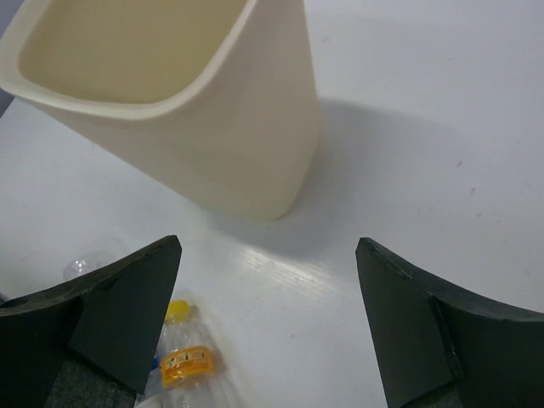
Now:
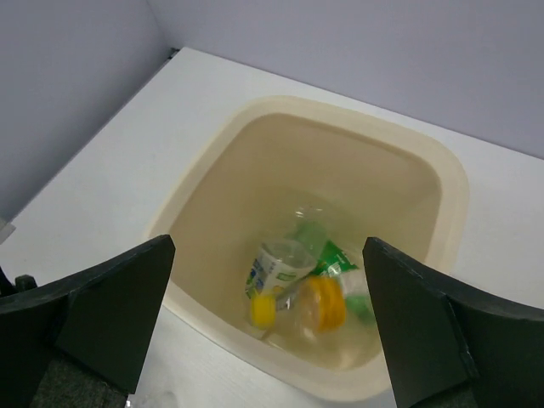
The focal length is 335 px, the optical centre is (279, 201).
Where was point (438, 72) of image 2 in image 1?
out of view
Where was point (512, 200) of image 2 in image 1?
[450, 29]
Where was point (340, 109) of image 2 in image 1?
out of view
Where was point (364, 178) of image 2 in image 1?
out of view
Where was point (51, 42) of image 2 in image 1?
out of view
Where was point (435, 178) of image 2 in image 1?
out of view
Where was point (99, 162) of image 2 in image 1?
hidden
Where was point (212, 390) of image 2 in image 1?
hidden
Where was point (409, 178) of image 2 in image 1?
out of view
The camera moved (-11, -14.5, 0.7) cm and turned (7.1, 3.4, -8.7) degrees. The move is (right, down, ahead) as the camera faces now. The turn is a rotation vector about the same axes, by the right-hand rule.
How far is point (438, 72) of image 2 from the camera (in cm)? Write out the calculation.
In image 1: out of view, so can't triangulate
Depth ≈ 50.1 cm
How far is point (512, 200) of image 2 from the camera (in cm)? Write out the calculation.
In image 1: (450, 29)
Lens distortion: small
Corrected for the turn = (450, 29) rotated by (-7.1, -3.4, 8.7) degrees = (437, 106)
Shift in y = 106 - 200 = -94 px
Pixels from centre = 106 - 201 = -95 px
Depth = (focal length · move down - pixels from centre · move ahead) / shift = (335 · (-14.5) - (-95) · 0.7) / (-94) = (-4857.5 - (-66.5)) / (-94) = -4791 / (-94) = 51.0 cm
